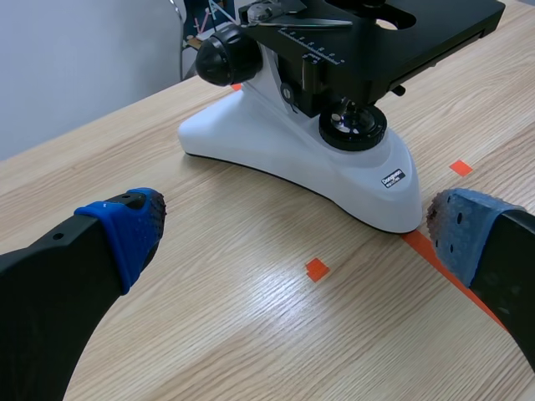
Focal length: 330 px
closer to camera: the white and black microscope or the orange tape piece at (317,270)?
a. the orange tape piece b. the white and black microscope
b
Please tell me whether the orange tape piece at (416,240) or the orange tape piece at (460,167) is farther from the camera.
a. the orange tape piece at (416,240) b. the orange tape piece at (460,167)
b
